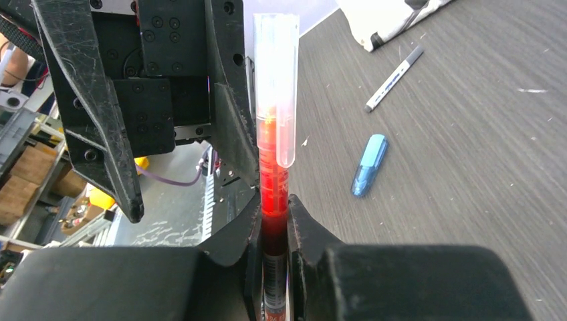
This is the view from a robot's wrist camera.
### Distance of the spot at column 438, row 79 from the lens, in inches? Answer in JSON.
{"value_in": 15.2}

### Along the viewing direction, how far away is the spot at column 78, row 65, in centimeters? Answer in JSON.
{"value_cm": 13.2}

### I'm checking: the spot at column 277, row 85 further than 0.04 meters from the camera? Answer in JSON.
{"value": true}

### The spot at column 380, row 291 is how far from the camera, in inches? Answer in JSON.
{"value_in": 1.2}

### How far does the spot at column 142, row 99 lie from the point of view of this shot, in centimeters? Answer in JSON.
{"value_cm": 17.6}

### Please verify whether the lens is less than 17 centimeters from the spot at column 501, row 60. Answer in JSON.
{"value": false}

